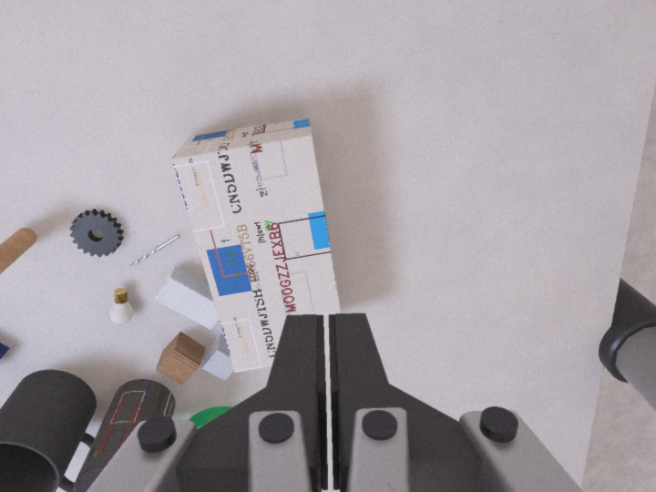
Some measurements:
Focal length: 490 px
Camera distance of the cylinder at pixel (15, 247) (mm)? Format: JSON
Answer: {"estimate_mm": 424}
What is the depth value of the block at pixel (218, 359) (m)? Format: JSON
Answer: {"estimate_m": 0.497}
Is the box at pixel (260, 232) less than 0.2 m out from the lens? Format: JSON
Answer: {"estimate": false}
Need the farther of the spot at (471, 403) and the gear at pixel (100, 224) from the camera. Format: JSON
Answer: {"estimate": "spot at (471, 403)"}
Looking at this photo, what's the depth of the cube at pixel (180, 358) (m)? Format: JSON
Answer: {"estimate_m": 0.489}
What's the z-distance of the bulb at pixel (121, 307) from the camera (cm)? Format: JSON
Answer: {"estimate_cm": 47.5}
